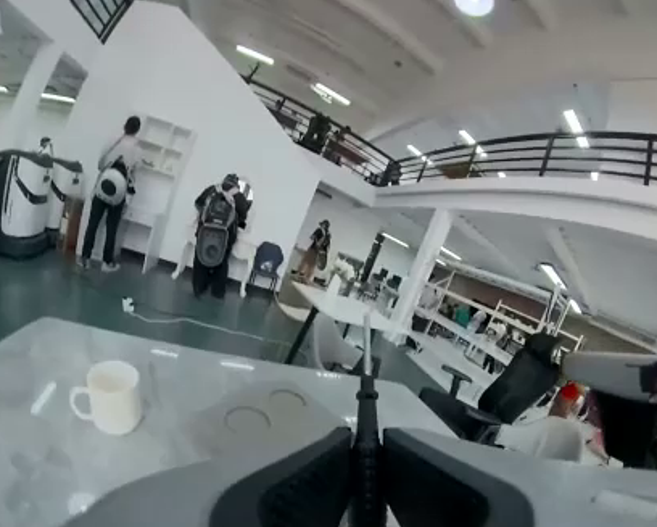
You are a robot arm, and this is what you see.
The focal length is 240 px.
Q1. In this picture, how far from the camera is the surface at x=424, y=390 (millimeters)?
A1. 1413 mm

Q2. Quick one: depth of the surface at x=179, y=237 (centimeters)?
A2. 337.2 cm

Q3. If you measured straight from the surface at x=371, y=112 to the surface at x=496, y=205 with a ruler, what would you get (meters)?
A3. 7.100 m

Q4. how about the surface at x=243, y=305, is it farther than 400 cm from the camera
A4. no

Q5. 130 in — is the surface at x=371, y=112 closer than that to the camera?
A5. no

